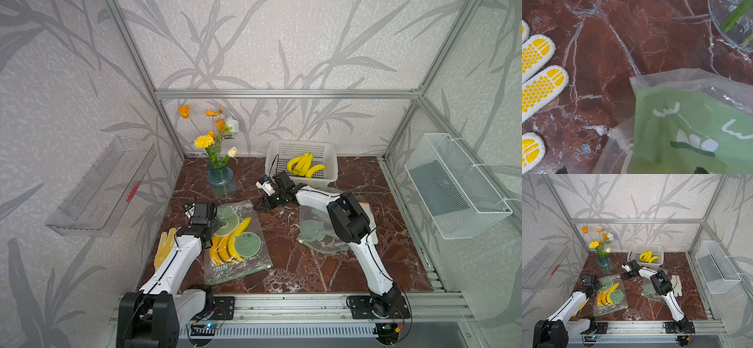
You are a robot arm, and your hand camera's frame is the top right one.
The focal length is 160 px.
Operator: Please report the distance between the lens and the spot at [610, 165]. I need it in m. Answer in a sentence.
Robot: Measured from the camera, the spot at [610, 165] is 0.166m away.
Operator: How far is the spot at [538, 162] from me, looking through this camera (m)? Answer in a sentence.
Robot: The distance between the lens and the spot at [538, 162] is 0.151m.
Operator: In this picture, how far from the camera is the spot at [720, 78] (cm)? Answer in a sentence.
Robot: The range from the camera to the spot at [720, 78] is 20.3cm.
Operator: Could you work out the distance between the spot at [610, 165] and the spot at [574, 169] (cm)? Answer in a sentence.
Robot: The spot at [610, 165] and the spot at [574, 169] are 3.6cm apart.
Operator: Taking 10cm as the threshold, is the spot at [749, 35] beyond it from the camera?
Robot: yes
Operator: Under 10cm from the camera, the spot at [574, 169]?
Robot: no
